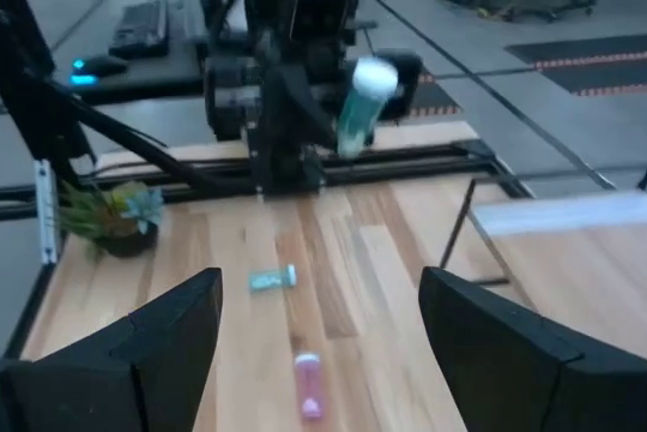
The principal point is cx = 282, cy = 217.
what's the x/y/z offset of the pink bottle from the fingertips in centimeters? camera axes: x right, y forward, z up [1.2, 31.1, -13.5]
